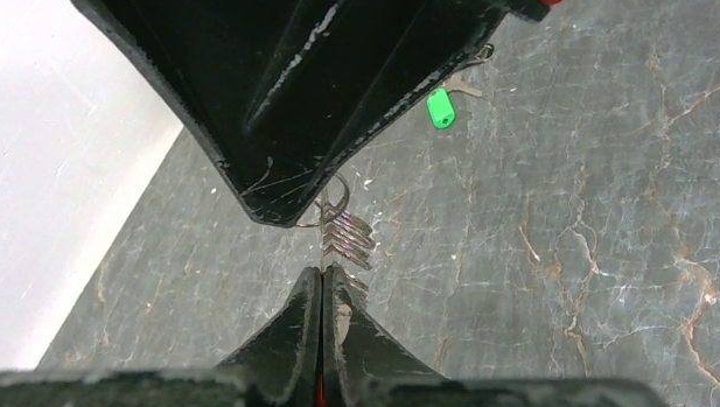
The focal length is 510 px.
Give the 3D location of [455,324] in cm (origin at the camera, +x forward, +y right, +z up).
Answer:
(38.6, 7.2, -9.2)

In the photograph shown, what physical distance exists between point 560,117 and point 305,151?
371 millimetres

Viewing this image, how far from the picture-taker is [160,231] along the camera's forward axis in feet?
2.087

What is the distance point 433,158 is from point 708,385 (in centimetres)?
26.6

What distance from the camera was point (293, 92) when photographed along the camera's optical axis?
9.8cm

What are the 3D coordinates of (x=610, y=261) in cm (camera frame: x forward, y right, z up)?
(35.5, 17.2, -4.0)

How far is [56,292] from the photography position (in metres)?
0.663

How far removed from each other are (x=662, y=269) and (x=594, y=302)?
0.151 feet

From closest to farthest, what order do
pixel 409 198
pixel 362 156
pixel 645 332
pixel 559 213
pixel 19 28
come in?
pixel 645 332, pixel 559 213, pixel 409 198, pixel 362 156, pixel 19 28

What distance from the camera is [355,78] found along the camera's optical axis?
0.321 ft

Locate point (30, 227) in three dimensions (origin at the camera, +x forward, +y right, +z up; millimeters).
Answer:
(630, -430, -32)

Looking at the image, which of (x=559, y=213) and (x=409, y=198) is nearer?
(x=559, y=213)

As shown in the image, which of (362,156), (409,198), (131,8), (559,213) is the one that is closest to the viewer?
(131,8)

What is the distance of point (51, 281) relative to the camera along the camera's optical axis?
25.97 inches

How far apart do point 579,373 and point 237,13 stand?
327 millimetres

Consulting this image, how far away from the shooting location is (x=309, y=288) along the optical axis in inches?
4.97

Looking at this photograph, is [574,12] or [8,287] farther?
[8,287]

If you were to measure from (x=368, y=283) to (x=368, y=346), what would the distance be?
357 mm

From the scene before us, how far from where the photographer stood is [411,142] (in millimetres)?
499

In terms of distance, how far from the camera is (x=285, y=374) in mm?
75

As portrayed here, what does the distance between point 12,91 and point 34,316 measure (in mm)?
296

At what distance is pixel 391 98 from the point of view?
0.100 meters

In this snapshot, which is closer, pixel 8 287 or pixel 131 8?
pixel 131 8
